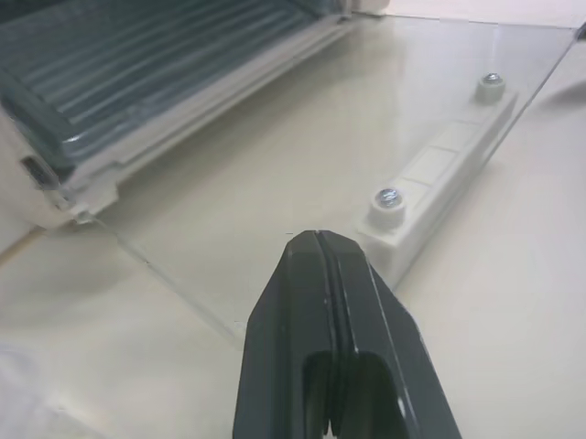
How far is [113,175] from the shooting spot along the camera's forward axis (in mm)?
181

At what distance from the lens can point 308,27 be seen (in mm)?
267

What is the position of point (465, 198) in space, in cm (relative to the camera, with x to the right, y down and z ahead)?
(8.4, -1.1, 17.5)

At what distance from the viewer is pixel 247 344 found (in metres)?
0.065

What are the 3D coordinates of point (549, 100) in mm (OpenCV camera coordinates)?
(159, -75, 221)

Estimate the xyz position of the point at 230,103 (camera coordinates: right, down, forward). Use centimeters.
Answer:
(-3.9, -7.3, 22.3)

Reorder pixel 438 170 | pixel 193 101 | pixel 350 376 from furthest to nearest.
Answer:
1. pixel 193 101
2. pixel 438 170
3. pixel 350 376

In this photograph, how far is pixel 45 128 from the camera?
18.9 cm

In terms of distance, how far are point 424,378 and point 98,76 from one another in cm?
25.5

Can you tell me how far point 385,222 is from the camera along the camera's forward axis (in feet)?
0.435

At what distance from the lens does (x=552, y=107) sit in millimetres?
216

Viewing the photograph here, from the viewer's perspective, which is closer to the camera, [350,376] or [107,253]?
[350,376]

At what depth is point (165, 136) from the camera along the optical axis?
197mm

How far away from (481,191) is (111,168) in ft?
0.607

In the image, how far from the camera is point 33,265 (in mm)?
184

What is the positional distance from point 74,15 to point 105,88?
0.254ft

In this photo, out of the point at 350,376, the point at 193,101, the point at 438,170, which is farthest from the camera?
the point at 193,101

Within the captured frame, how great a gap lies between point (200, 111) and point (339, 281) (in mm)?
171

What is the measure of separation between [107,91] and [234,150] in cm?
8.6

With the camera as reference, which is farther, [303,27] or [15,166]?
[303,27]

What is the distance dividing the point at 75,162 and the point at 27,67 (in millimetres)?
102

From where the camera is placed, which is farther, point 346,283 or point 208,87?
point 208,87

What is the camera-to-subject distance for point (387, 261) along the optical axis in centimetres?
13.2
